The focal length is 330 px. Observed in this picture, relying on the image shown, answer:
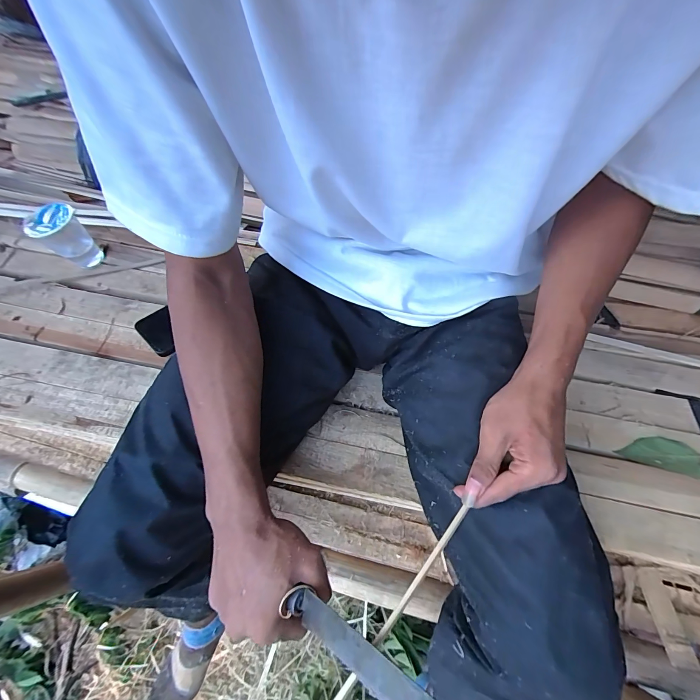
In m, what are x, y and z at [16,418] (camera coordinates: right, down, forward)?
(-0.415, 0.085, 0.408)

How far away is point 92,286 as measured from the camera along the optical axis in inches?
21.31

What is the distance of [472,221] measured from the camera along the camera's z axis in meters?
0.278

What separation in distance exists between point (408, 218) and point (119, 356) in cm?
45.1

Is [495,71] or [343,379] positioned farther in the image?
[343,379]

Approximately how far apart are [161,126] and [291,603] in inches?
13.87

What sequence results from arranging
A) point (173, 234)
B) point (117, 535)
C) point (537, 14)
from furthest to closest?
point (117, 535), point (173, 234), point (537, 14)

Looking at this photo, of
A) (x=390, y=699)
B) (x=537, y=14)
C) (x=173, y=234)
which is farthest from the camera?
(x=173, y=234)

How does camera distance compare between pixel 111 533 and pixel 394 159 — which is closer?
pixel 394 159

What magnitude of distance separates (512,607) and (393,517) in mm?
199

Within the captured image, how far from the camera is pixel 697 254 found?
20.23 inches

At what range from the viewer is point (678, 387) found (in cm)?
48.1

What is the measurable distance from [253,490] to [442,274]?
281mm

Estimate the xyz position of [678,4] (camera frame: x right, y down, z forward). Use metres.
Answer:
(0.154, -0.162, 0.154)

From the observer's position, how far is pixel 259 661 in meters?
0.794

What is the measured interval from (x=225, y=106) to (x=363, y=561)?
0.496 meters

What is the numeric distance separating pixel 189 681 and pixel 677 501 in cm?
78.5

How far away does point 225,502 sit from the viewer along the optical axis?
280mm

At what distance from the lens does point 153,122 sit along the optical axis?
0.203 m

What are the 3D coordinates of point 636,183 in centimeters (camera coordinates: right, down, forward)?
(23.6, -13.7, 27.1)

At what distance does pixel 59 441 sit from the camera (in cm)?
48.2

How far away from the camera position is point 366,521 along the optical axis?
44.7cm

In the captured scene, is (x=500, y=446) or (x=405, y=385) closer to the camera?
(x=500, y=446)
